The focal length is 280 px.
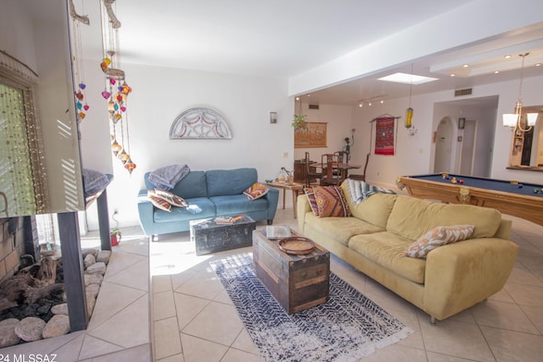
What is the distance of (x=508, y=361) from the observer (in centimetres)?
173

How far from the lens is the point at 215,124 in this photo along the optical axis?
4.60 meters

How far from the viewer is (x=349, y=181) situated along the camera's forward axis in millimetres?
3582

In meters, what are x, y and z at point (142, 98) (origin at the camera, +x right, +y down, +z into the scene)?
(-1.92, -1.23, 4.11)

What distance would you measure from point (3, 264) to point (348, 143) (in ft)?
27.1

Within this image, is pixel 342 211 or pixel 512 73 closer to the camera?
pixel 342 211

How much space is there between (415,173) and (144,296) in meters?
6.76

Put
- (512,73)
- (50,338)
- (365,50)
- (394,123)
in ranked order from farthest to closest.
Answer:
1. (394,123)
2. (512,73)
3. (365,50)
4. (50,338)

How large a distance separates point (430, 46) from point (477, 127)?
19.8ft

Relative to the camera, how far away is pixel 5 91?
1.29m

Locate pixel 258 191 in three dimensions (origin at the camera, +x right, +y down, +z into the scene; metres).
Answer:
(-0.21, 0.16, 4.27)

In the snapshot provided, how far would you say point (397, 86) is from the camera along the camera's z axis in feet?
18.0

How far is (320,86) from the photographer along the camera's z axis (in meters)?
4.21

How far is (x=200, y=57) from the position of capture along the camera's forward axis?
146 inches

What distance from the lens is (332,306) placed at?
7.46ft

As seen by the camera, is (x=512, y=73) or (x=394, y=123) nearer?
(x=512, y=73)

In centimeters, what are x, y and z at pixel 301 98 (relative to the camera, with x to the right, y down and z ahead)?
(77, -210, 703)

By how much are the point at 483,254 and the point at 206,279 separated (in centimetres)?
233

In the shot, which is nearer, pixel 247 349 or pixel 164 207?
pixel 247 349

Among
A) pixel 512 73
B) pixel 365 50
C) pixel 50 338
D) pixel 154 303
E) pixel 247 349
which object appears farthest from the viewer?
pixel 512 73

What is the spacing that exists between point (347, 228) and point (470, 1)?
2.21 m

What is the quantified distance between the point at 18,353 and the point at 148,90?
11.7ft

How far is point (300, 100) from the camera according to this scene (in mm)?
7276
